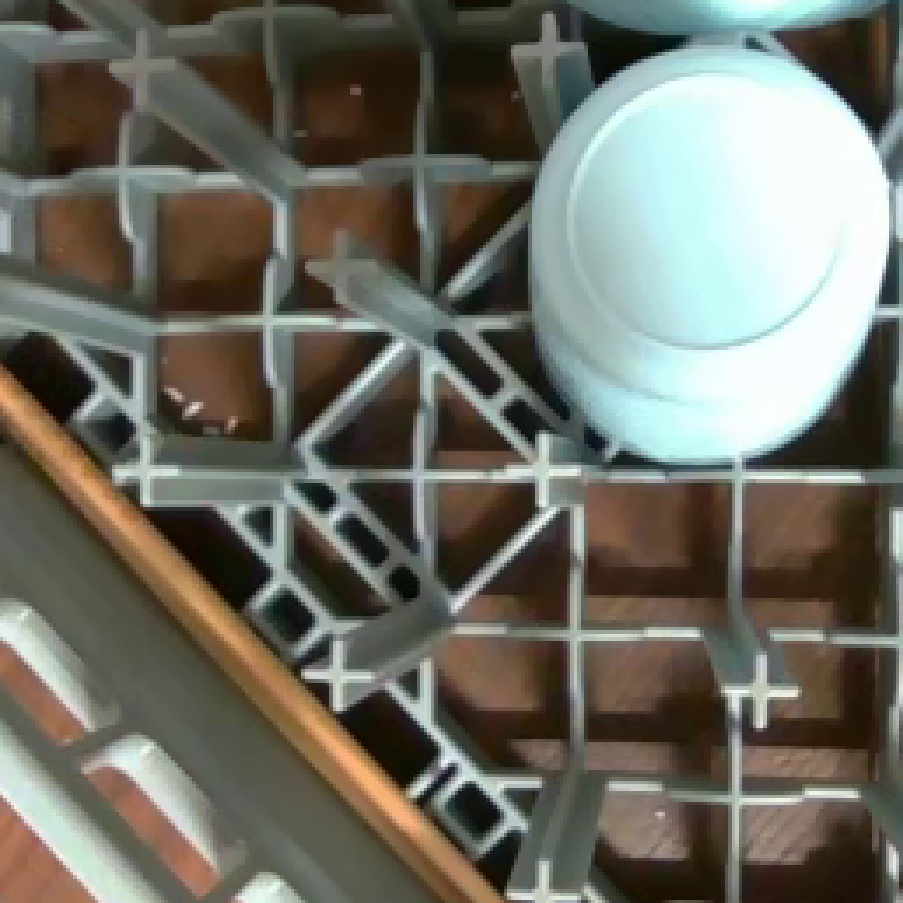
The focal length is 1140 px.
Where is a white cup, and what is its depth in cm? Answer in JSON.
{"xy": [715, 187], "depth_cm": 17.8}
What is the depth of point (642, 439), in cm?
23.9
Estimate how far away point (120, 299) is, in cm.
27.1
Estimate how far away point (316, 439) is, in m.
0.28
